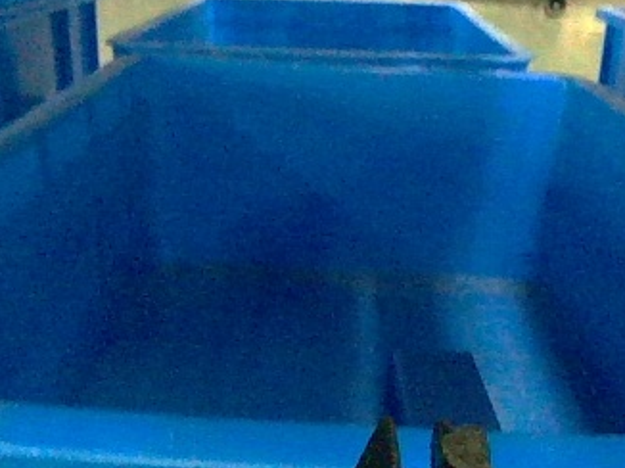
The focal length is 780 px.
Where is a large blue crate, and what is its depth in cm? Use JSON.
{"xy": [369, 31], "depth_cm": 94.0}
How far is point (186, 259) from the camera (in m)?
0.58
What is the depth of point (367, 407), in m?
0.45
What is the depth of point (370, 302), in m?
0.55
